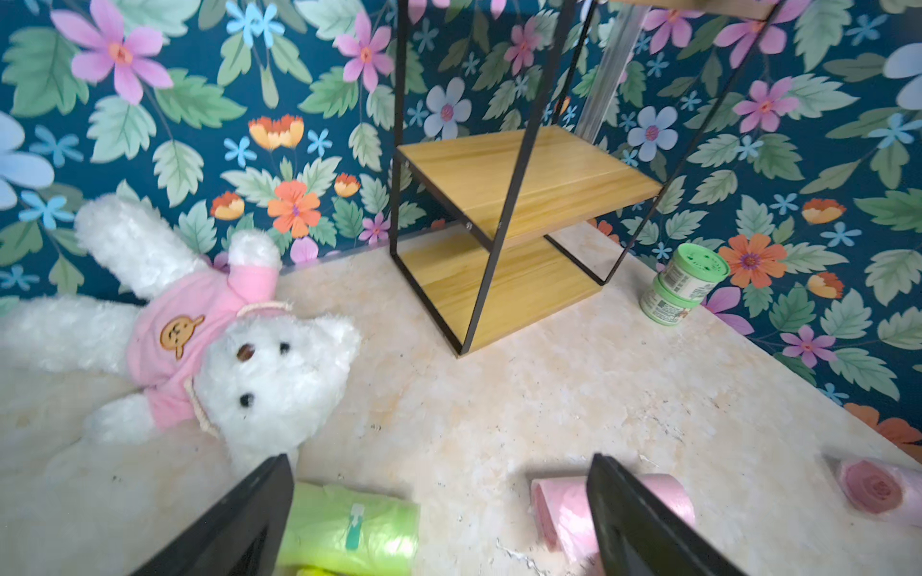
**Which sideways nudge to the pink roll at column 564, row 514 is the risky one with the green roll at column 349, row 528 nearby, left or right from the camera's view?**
Left.

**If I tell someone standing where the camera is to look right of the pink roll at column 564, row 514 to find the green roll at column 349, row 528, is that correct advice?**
No.

